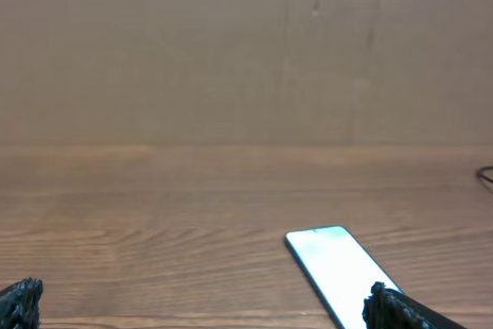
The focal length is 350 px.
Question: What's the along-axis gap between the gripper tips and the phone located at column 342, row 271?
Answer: 19.4 cm.

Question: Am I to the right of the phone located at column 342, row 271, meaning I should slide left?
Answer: Nope.

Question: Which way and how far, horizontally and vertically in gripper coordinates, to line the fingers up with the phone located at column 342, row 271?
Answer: Right by 13.2 cm, down by 15.6 cm.

